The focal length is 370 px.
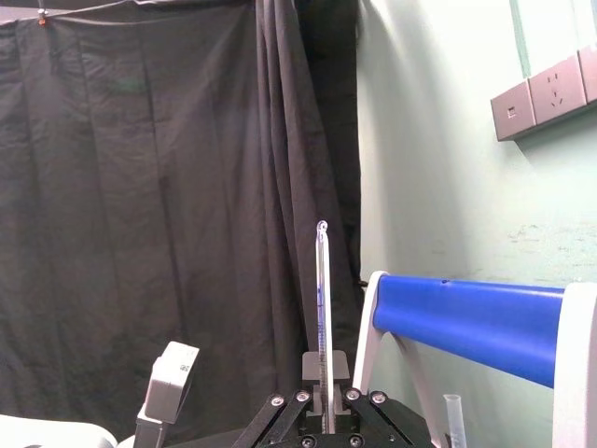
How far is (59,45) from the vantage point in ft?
3.809

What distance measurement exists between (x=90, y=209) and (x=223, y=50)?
0.663m

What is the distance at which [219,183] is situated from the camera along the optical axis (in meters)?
1.183

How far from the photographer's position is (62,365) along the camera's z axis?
1.123 metres

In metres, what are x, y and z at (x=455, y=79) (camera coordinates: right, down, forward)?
(0.360, -0.352, 0.854)

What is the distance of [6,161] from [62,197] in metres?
0.203

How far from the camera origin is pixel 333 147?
119.9 cm

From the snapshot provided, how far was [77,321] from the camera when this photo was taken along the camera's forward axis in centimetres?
113.2

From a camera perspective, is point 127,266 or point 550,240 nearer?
point 550,240

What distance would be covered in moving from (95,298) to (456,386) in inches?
42.58

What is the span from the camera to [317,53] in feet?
3.999

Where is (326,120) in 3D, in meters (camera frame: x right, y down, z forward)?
(0.078, -0.358, 1.205)

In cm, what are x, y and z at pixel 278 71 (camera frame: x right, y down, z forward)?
(-6.5, -43.7, 100.8)

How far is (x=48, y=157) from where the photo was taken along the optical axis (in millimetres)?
1144

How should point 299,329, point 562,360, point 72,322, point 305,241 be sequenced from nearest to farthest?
point 562,360, point 305,241, point 299,329, point 72,322

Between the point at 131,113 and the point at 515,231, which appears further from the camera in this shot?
the point at 131,113

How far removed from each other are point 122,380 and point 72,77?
970 mm

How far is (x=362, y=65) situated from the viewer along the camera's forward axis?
4.167ft

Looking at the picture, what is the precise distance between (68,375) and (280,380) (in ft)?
2.196

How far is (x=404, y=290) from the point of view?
0.441m

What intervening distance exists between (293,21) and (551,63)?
63.1 centimetres

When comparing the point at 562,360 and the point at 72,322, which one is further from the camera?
the point at 72,322

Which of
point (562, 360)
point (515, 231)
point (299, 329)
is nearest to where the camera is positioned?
point (562, 360)
